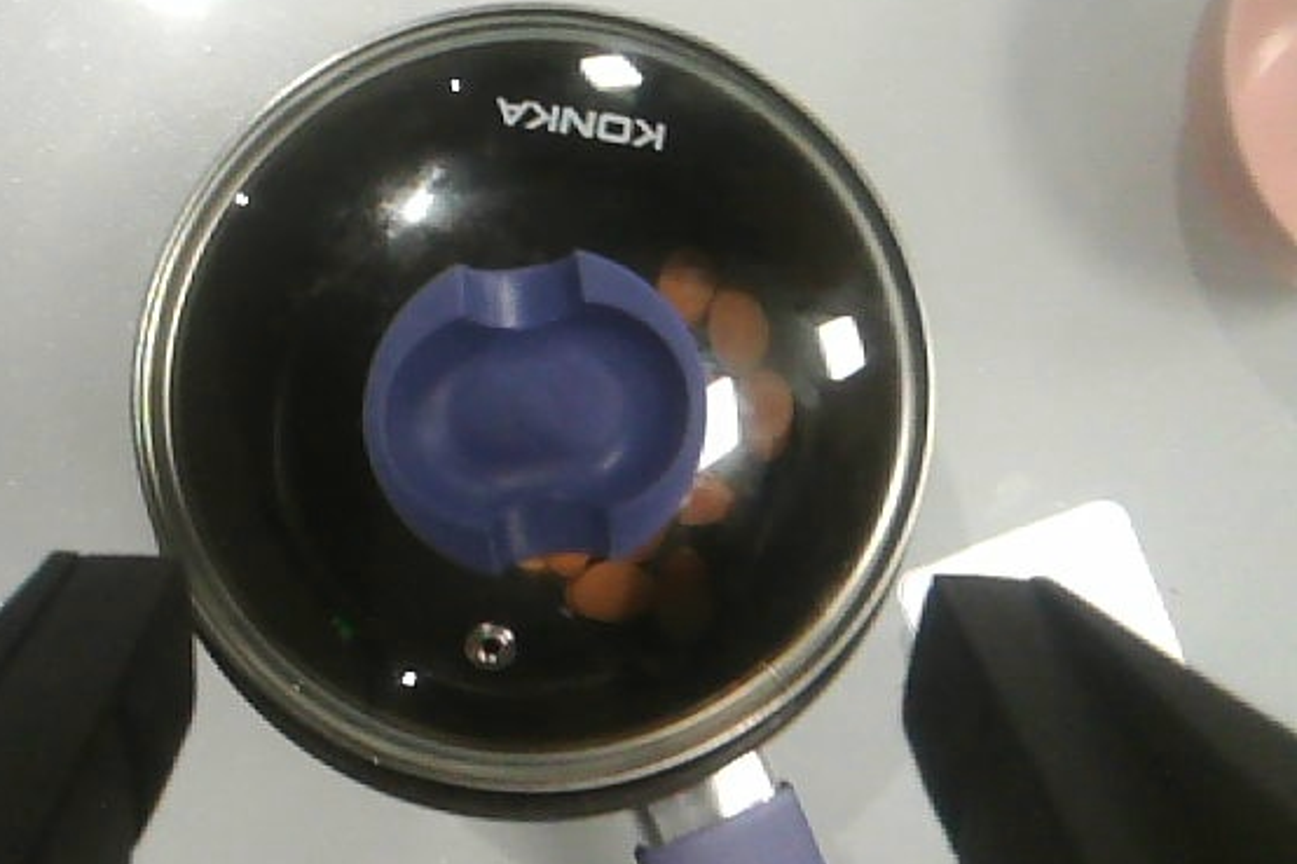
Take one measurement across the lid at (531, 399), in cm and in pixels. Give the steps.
Real size ≈ 17.7 cm
Opposite edges: (372, 45), (699, 771)
Apparent size = sqrt((699 - 372)^2 + (771 - 45)^2) = 796 px
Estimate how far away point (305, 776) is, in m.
0.340
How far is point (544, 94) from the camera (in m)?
0.255
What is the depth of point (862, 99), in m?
0.350
